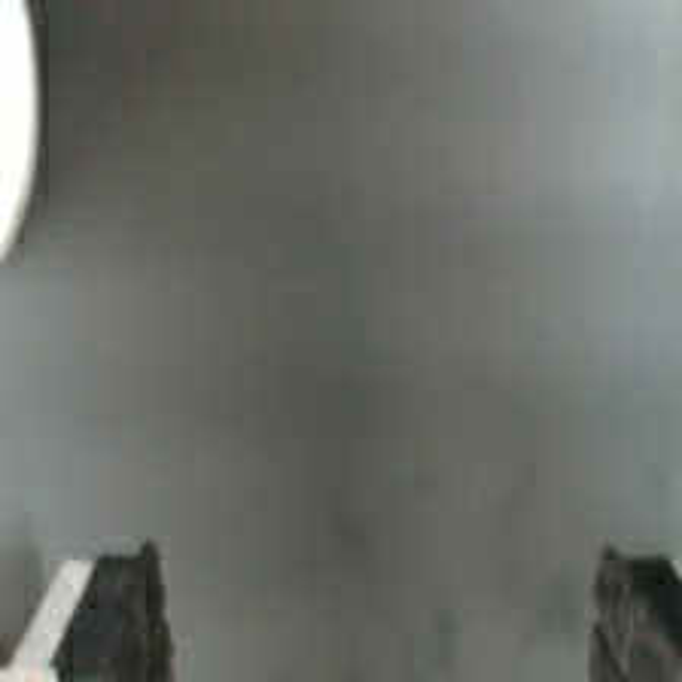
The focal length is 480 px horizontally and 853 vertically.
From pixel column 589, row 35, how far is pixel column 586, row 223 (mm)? 34
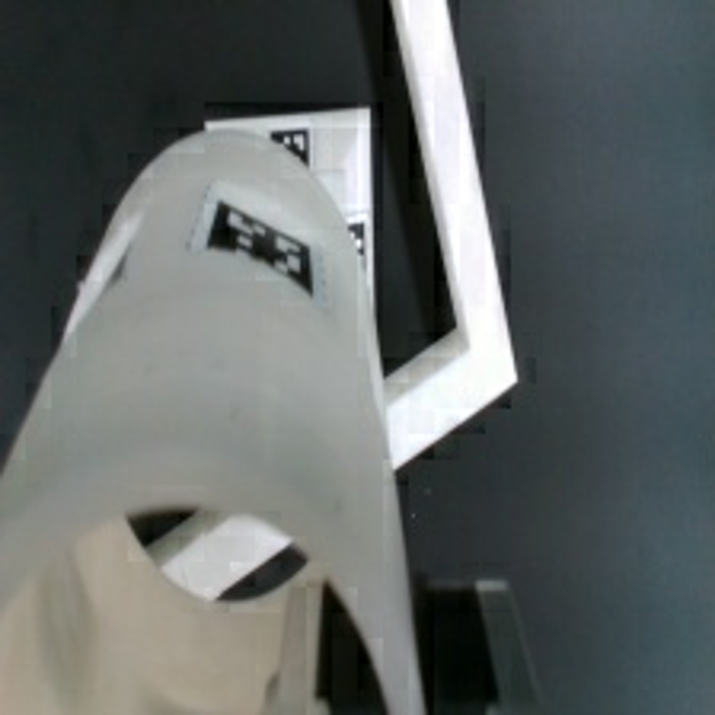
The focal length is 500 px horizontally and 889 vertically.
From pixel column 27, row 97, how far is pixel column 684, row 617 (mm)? 429
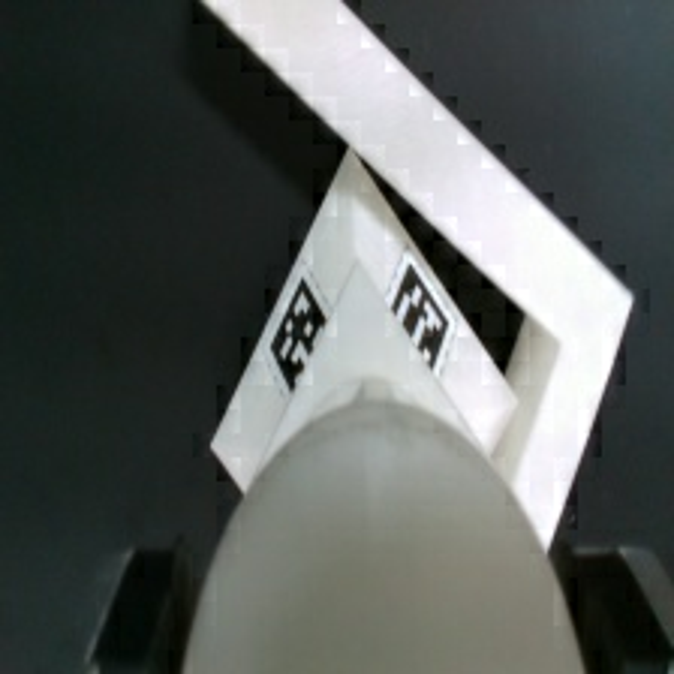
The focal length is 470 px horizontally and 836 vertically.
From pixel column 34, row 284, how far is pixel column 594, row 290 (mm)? 211
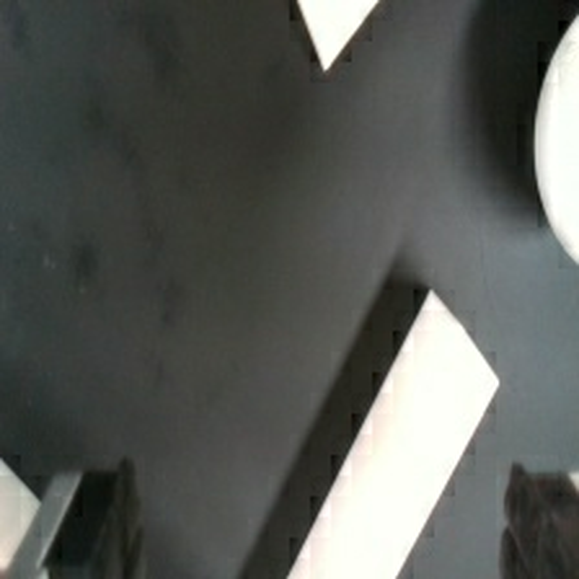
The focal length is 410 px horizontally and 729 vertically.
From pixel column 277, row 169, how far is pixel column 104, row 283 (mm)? 77
